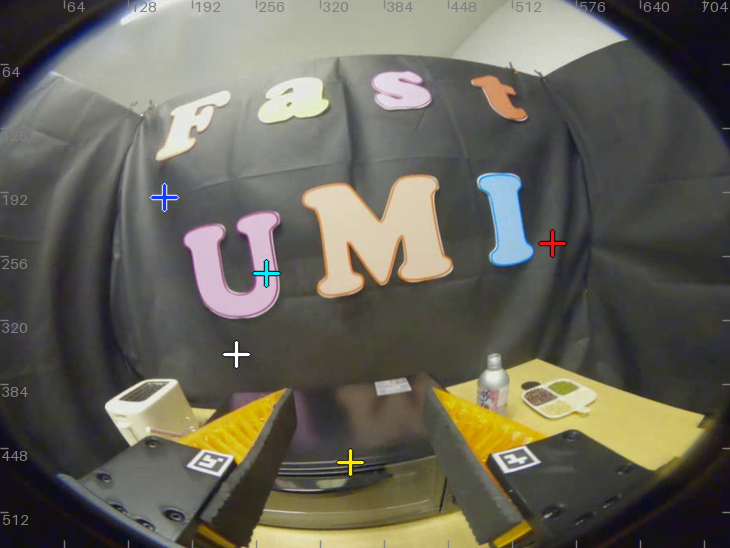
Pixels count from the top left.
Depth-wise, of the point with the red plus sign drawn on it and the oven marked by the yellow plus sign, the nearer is the oven marked by the yellow plus sign.
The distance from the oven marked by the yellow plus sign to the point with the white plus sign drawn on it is 626mm.
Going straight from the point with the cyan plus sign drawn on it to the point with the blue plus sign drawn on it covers 477mm.
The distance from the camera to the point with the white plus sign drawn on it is 707mm.
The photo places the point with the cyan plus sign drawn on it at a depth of 701mm.
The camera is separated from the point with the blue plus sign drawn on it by 680mm.
